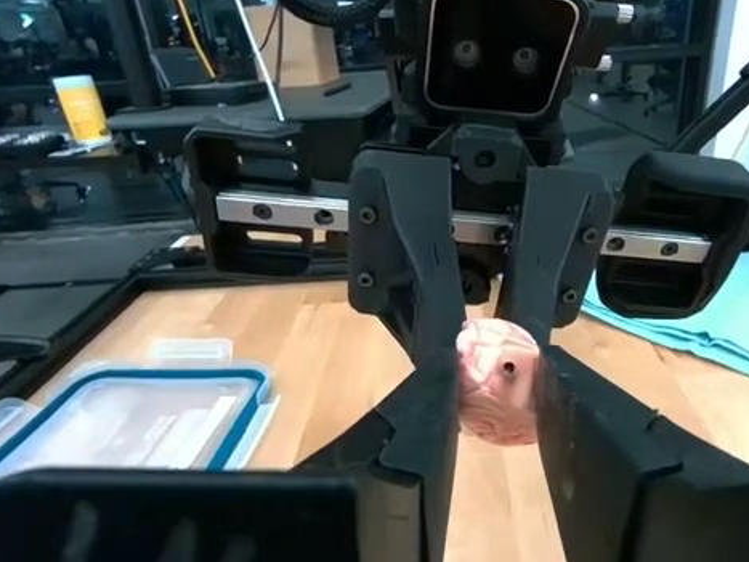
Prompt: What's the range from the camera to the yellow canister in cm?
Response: 170.9 cm

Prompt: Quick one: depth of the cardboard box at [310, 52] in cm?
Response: 107.6 cm

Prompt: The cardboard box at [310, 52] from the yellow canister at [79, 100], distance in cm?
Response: 114.5 cm

